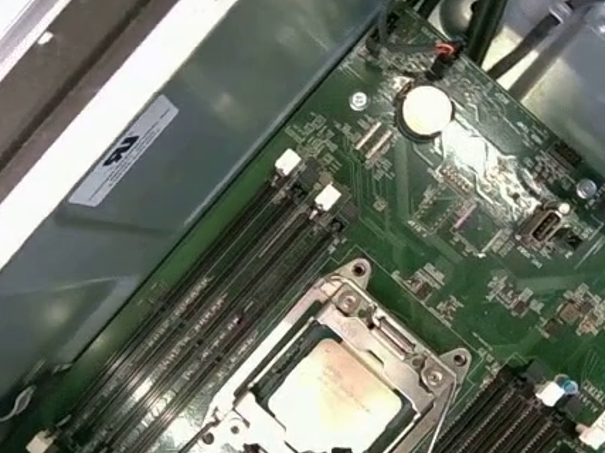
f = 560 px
The camera is separated from the silvery cpu cover at 408,340 by 22.6 cm.
From the lens, the surface at 393,244 is about 23.3 cm away.
Relative to the camera, the surface at 488,38 sits at a depth of 24.7 cm.
